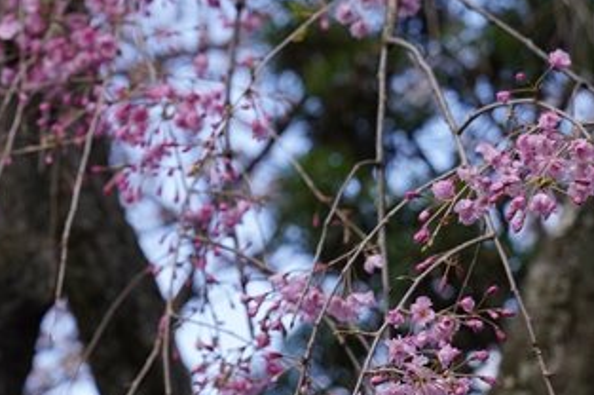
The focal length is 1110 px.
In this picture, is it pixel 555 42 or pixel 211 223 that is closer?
pixel 211 223

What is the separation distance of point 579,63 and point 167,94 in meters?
2.17

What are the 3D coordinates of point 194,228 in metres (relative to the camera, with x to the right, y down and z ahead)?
(-0.15, 0.05, 1.63)

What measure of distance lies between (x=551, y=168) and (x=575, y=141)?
1.3 inches

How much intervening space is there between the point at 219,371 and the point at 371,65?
103 inches

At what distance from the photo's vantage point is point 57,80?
1783mm

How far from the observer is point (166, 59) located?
444 centimetres

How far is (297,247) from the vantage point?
12.7ft

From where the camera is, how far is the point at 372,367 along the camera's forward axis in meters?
1.02

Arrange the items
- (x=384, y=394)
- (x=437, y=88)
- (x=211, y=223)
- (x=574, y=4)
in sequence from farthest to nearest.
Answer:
(x=574, y=4), (x=211, y=223), (x=437, y=88), (x=384, y=394)

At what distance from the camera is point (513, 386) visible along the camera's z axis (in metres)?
2.37

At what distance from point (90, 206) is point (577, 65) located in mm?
1710

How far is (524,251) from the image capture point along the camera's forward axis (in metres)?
3.81

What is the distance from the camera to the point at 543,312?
241 centimetres

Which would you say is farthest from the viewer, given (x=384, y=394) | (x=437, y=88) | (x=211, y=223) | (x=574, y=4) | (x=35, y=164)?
(x=35, y=164)

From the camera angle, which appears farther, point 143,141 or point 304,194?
point 304,194

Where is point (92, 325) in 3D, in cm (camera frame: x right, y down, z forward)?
(-46, 29, 256)

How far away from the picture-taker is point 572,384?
2.33 m

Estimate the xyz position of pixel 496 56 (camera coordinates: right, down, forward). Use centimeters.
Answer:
(69, -49, 382)

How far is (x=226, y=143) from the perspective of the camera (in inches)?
56.8

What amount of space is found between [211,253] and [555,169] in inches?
24.1

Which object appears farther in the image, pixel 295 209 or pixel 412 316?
pixel 295 209

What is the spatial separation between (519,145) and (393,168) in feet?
9.39
